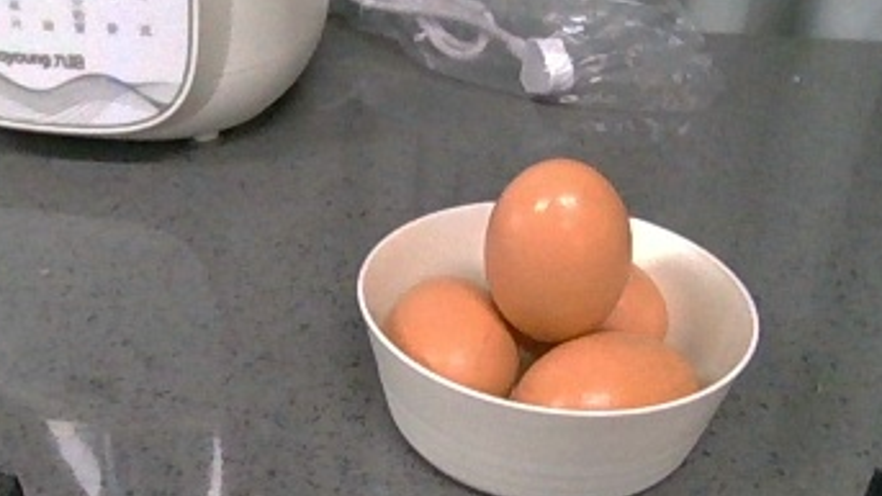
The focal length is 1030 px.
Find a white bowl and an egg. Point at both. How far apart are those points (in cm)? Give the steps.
White bowl: pixel (556, 458), depth ≈ 27.4 cm
Egg: pixel (556, 232), depth ≈ 28.9 cm
Gap in the image plane ≈ 6.1 cm
Depth gap = 28.9 − 27.4 = 1.5 cm
Distance = √(gap in the image plane² + depth gap²) = √(6.1² + 1.5²) = 6.3 cm
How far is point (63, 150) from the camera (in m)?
0.511
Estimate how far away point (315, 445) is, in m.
0.319
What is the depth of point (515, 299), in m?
0.299
